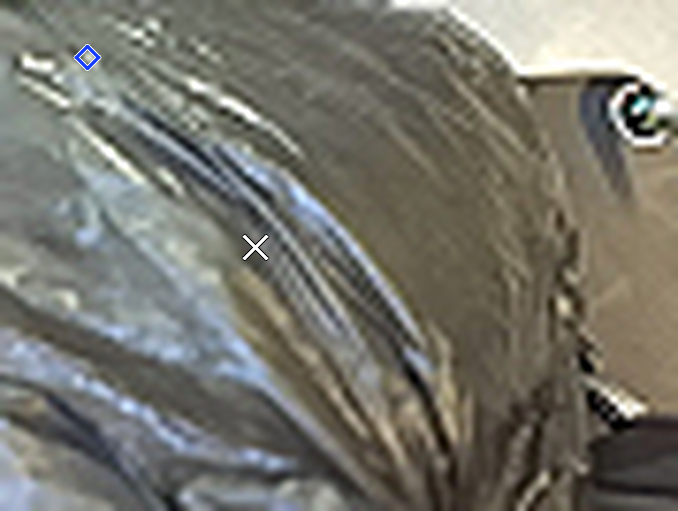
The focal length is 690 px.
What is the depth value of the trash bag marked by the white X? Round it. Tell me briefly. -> The camera is 6 inches from the trash bag marked by the white X.
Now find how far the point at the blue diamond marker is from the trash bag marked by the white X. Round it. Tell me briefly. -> Straight line: 3 inches.
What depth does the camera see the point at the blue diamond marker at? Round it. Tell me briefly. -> About 7 inches.
